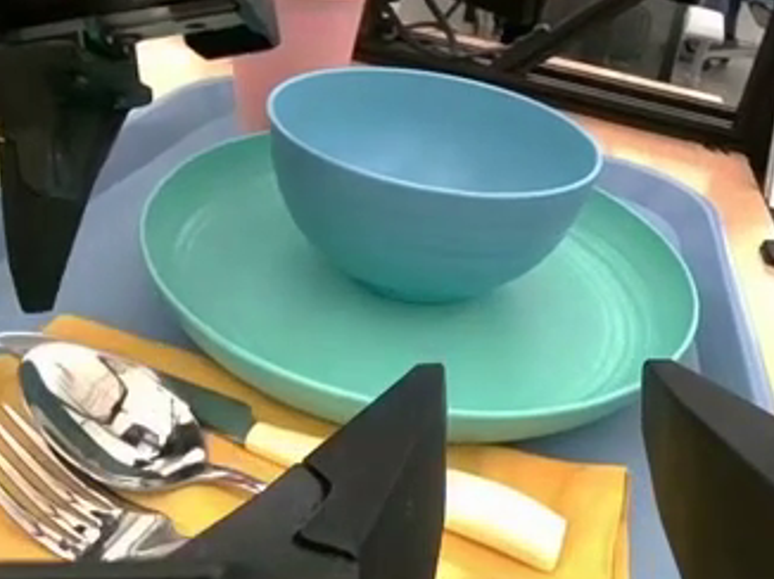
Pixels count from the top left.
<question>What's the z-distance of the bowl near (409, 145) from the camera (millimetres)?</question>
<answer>Roughly 407 millimetres</answer>
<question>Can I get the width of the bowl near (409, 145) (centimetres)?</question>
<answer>Roughly 12.4 centimetres</answer>
